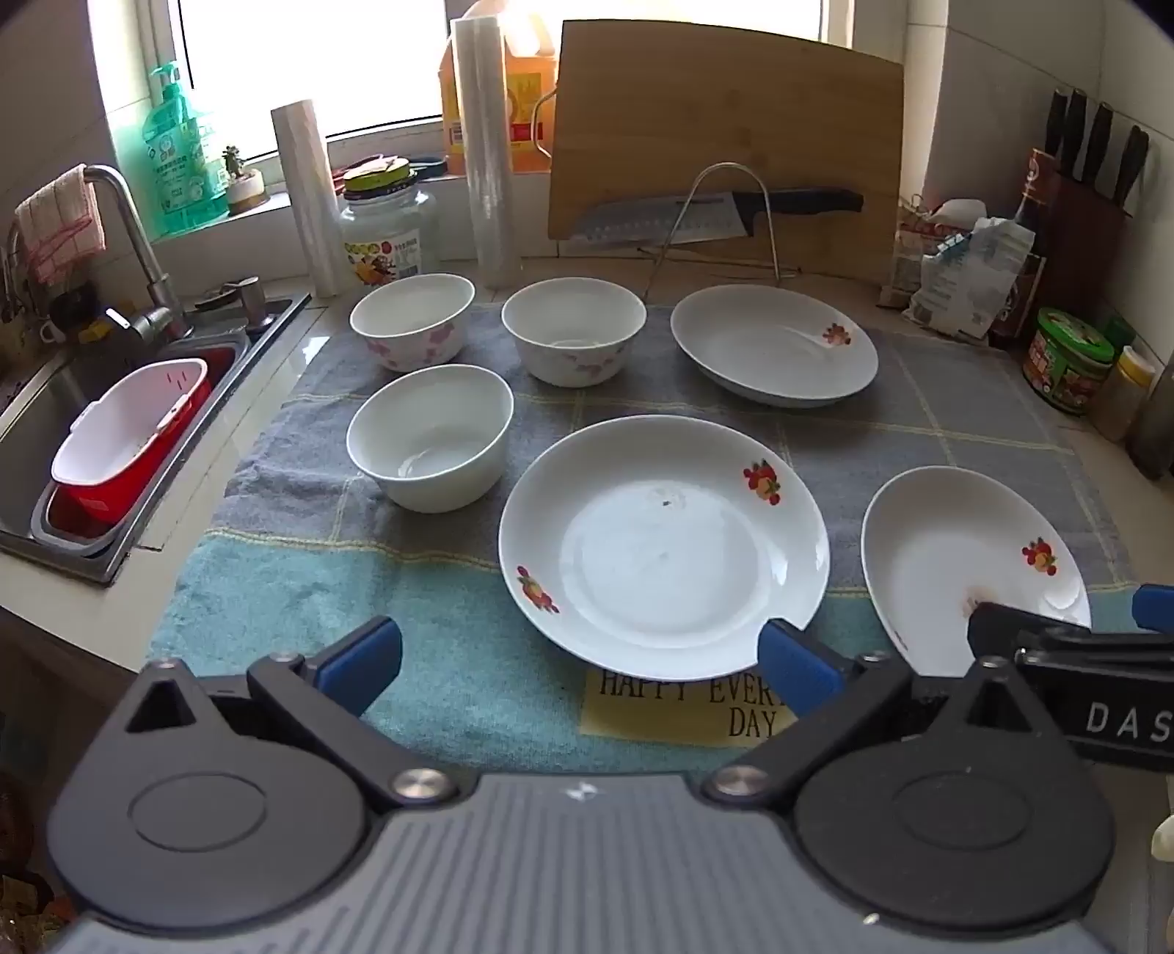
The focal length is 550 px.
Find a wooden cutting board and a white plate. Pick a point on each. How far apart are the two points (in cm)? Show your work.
Wooden cutting board: pixel (658, 100), depth ≈ 43.3 cm
White plate: pixel (642, 551), depth ≈ 31.8 cm
Offset across the image ≈ 42.0 cm
Depth offset = 43.3 - 31.8 = 11.5 cm
Total distance = √(offset across the image² + depth offset²) = √(42.0² + 11.5²) = 43.5 cm
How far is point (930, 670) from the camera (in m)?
0.25
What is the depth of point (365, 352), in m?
0.48
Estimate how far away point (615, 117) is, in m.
0.45
